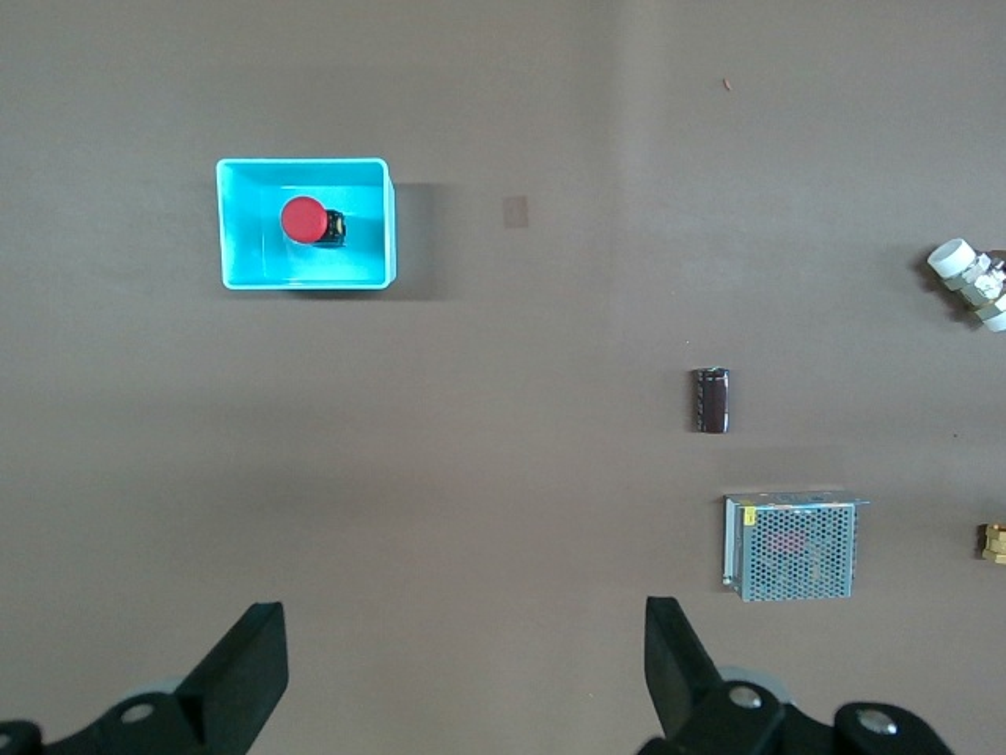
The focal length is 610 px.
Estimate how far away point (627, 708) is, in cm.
65.3
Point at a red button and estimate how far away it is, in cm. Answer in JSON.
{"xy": [305, 219], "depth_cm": 50.6}
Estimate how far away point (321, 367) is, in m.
0.603
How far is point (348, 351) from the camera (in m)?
0.601
